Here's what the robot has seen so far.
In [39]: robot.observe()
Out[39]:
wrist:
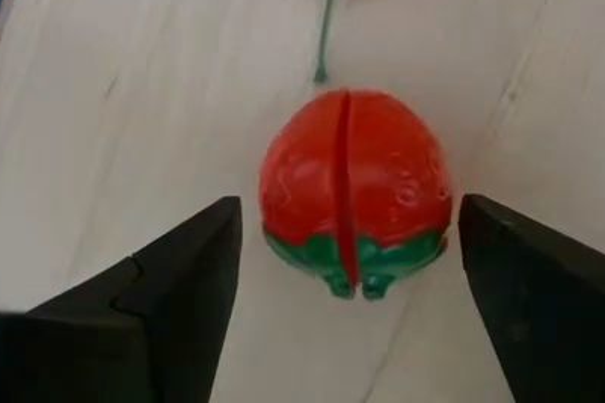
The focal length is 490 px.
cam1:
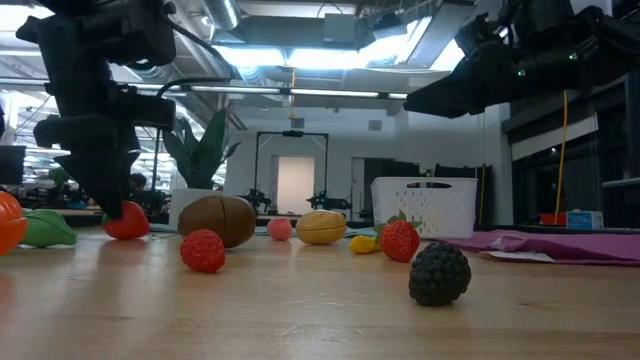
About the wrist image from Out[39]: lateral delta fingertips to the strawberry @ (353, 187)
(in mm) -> right by 1 mm
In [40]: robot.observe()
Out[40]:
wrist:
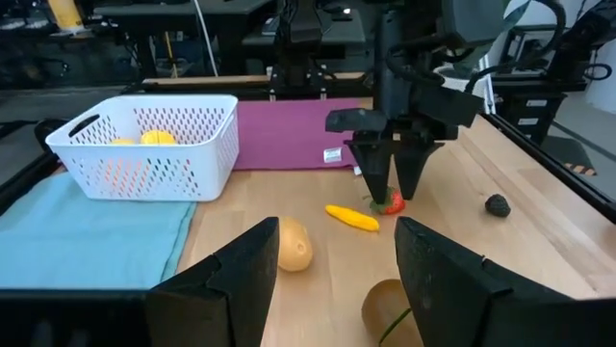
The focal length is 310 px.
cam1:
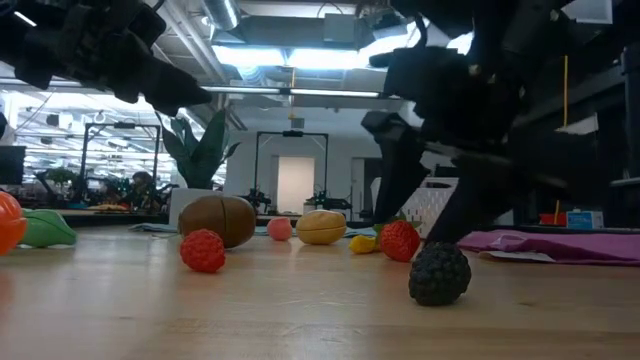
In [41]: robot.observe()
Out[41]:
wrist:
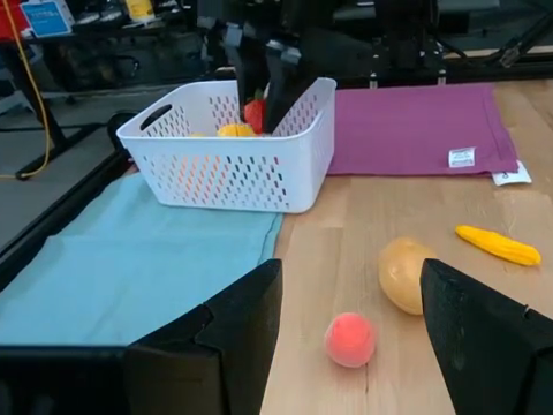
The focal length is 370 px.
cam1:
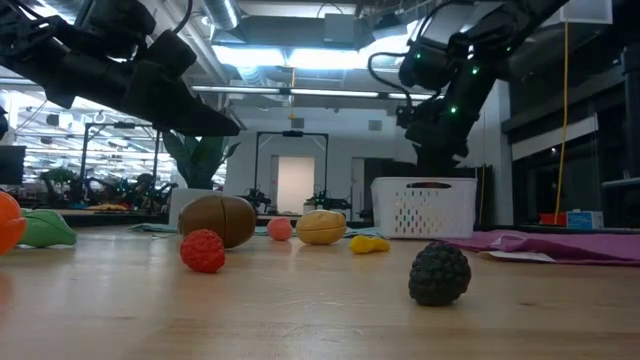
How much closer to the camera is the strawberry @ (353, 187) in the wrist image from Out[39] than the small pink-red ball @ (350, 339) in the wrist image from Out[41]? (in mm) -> 123 mm
